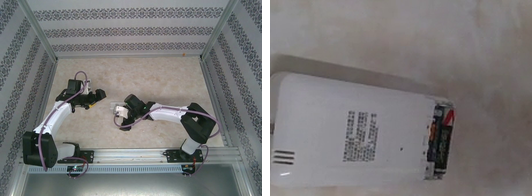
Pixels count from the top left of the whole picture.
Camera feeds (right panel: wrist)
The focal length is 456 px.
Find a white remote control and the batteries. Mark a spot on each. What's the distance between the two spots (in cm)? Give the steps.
White remote control: at (337, 147), depth ≈ 22.3 cm
Batteries: at (441, 140), depth ≈ 28.1 cm
Difference in the image plane ≈ 5.7 cm
Depth difference = 28.1 - 22.3 = 5.8 cm
Straight-line distance = sqrt(difference in the image plane^2 + depth difference^2) = sqrt(5.7^2 + 5.8^2) = 8.1 cm
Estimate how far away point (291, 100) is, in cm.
20.5
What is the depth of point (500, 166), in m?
0.35
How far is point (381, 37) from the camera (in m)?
0.26
